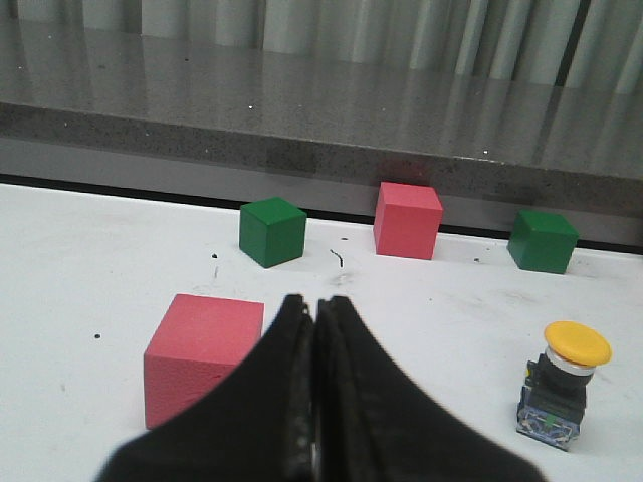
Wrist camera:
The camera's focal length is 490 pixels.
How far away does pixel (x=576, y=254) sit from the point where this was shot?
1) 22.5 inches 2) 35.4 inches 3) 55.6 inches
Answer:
1
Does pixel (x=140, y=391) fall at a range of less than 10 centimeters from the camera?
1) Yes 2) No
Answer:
2
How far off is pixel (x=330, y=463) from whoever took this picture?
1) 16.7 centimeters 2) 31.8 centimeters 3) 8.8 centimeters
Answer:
3
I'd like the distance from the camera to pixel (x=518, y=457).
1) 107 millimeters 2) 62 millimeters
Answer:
2
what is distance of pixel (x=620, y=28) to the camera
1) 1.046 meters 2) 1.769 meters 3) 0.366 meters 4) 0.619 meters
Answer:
1
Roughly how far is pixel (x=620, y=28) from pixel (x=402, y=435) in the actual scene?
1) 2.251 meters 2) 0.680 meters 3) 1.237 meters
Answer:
3
